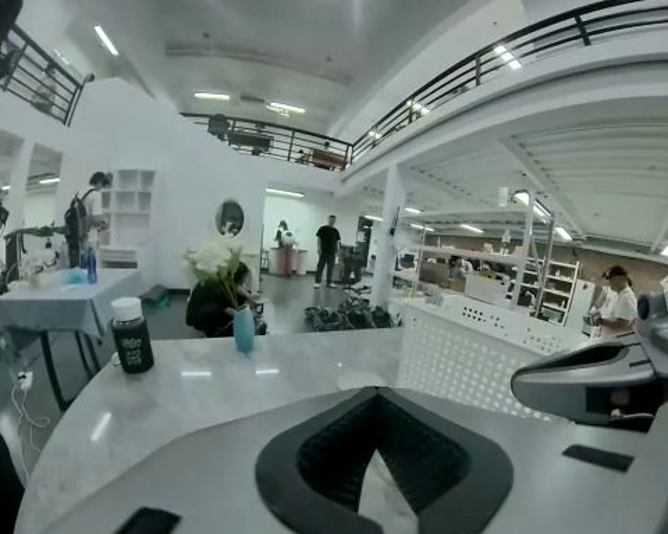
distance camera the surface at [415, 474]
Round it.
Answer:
Approximately 6 cm.
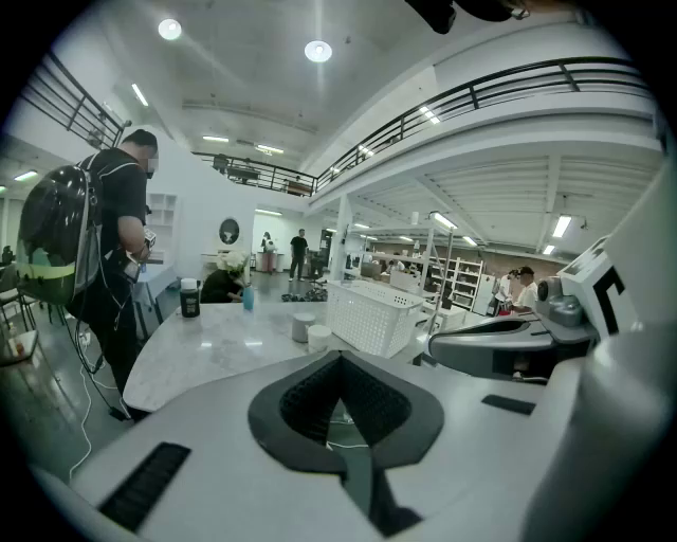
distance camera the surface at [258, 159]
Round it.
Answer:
Approximately 417 cm.
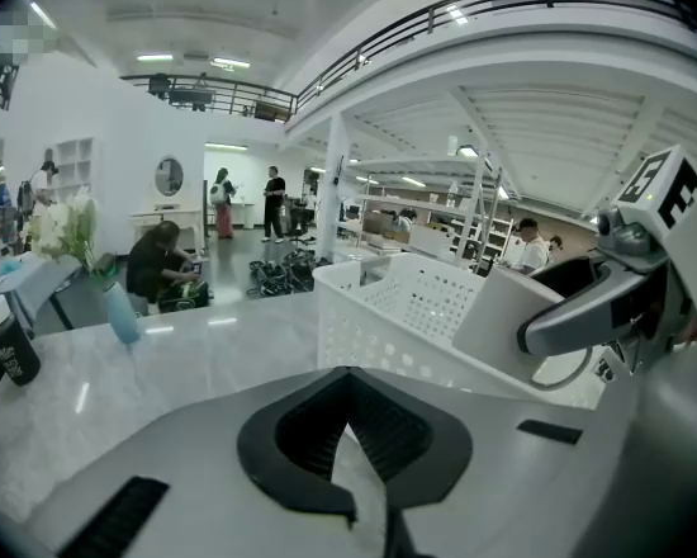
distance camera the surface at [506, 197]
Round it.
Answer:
Approximately 413 cm.
